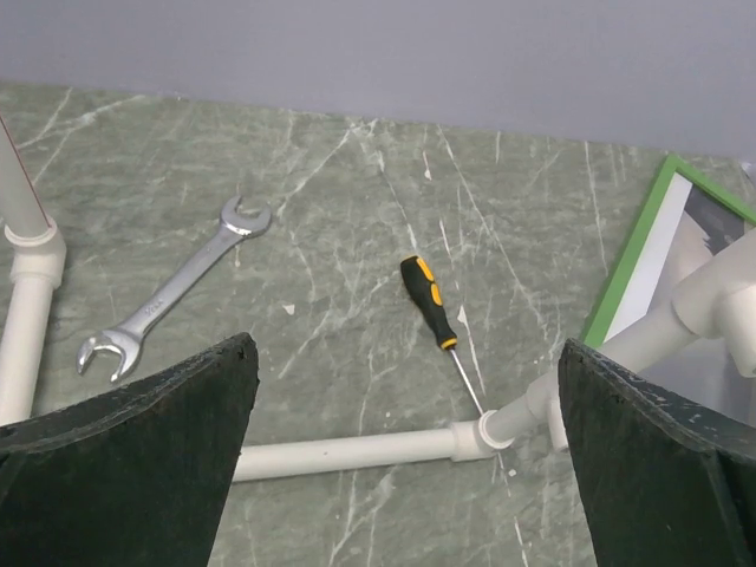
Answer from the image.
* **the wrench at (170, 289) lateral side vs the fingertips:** left
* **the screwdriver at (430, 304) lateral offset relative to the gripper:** right: 0.007 meters
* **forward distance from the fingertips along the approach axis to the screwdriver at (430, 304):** 0.228 meters
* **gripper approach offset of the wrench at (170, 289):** 0.201 meters
